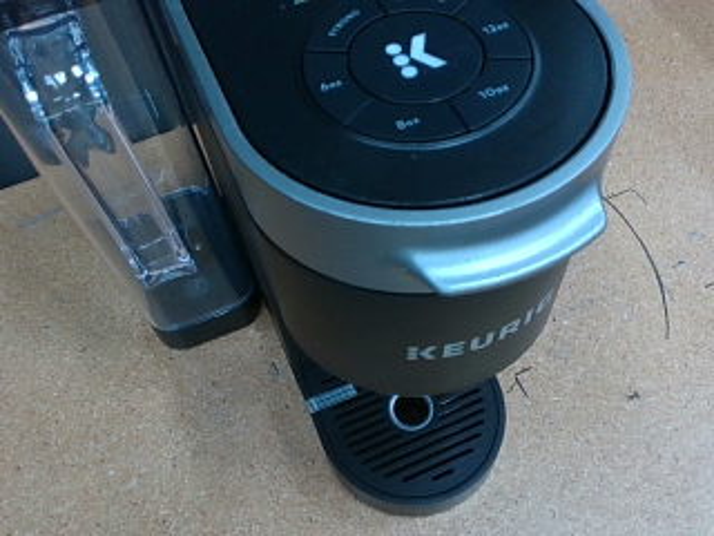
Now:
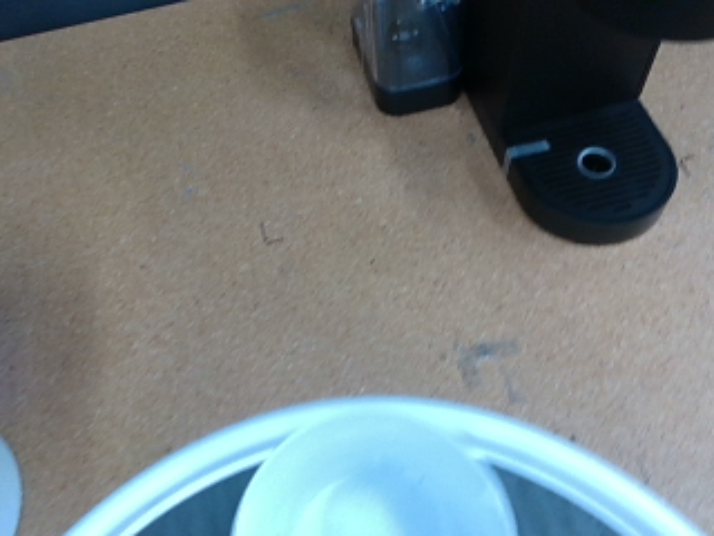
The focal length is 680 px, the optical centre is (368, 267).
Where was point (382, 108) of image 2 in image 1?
[166, 343]
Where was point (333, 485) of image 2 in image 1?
out of view
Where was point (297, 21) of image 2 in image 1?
[69, 226]
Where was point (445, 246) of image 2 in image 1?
out of view
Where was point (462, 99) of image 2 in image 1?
[264, 315]
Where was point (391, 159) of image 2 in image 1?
[176, 414]
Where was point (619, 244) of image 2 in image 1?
[449, 510]
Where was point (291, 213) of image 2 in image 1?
[47, 512]
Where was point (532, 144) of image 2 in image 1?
[334, 391]
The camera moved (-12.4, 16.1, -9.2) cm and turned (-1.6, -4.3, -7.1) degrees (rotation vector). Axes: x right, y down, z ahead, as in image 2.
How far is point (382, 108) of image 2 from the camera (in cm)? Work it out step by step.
Same point in image 1: (166, 343)
Lens distortion: small
Without the rotation = (166, 343) rotated by (1.6, 4.3, 7.1) degrees = (214, 301)
Parallax in y = 301 - 108 = 193 px
Pixels from centre = 301 - 267 = 34 px
Depth = (focal length * move down - pixels from centre * move ahead) / parallax = (680 * 16.1 - 34 * (-9.2)) / 193 = (10948 - (-312.8)) / 193 = 11260.8 / 193 = 58.3 cm
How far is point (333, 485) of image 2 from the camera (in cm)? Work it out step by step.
Same point in image 1: out of view, so can't triangulate
Estimated depth ≈ 24.8 cm
